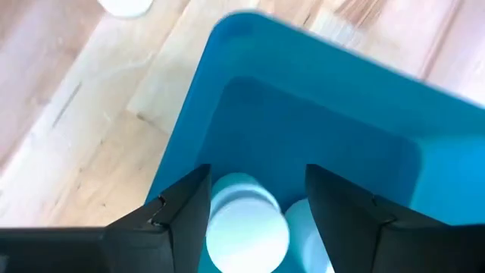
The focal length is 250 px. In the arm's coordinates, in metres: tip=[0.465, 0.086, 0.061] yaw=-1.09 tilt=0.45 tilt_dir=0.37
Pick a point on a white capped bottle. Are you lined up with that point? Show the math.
White capped bottle: pixel (246, 227)
Where the gripper would land: (251, 169)
Gap right in the picture ≈ -0.009 m
Gap up in the picture ≈ -0.019 m
Picture right, in the arm's axes = (cos(yaw), sin(yaw)) = (cos(-1.09), sin(-1.09)) = (0.462, -0.887)
Picture up, in the arm's axes = (-sin(yaw), cos(yaw)) = (0.887, 0.462)
Move = gap right × picture right + gap up × picture up = -0.009 × (0.462, -0.887) + (-0.019) × (0.887, 0.462) = (-0.021, -0.001) m
Target = tip + move = (0.465, 0.086) + (-0.021, -0.001) = (0.444, 0.085) m
Length of the move = √((-0.021)² + (-0.001)²) = 0.021 m
Lined up (within 0.02 m)? 0.021 ≥ 0.02, so no
